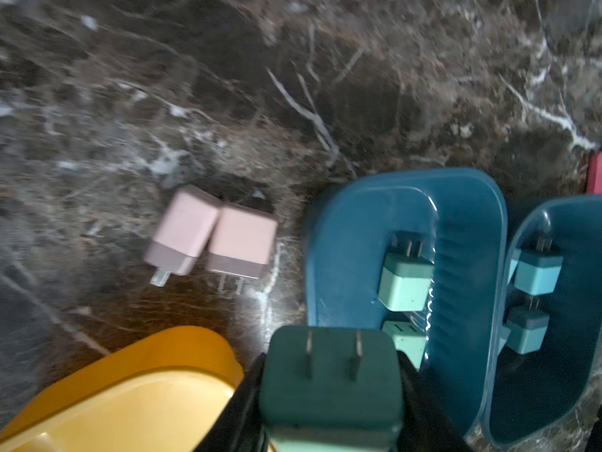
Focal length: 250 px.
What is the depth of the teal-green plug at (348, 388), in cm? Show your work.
Actual size ~ 3.9 cm
Edge pixels: (260, 388), (401, 388)
Size in the image = 401 - 260 = 141 px
Depth = focal length * actual size / size in the image = 250 * 3.9 / 141 = 6.9 cm
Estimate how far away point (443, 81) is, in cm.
23.1
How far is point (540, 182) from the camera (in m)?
0.297
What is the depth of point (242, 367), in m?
0.222
